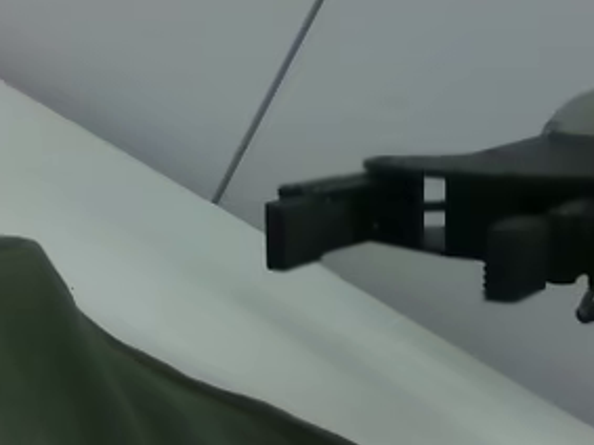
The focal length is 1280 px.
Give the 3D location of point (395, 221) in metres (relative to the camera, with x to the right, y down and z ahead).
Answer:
(0.030, 0.000, 0.392)

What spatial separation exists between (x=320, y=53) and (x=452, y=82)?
93 millimetres

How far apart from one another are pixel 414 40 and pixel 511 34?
63mm

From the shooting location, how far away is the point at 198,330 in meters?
0.603

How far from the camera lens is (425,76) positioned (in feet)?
2.892

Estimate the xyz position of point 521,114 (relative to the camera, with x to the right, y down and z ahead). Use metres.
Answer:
(0.148, -0.071, 0.869)

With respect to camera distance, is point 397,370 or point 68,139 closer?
point 397,370

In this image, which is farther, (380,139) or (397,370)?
(380,139)

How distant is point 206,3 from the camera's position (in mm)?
912

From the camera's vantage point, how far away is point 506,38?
867 mm

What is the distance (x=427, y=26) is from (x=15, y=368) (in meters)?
0.595

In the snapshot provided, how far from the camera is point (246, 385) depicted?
1.863ft

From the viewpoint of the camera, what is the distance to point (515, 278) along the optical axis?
312 millimetres

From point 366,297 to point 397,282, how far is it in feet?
0.179

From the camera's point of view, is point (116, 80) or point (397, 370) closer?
point (397, 370)

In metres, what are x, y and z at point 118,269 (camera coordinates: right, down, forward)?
(-0.088, 0.023, 0.628)

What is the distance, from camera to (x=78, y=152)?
82.2 cm

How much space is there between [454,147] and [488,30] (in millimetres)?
80

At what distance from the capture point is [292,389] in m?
0.595

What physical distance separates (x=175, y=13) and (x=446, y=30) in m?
0.192

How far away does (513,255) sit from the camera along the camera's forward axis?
1.020 ft
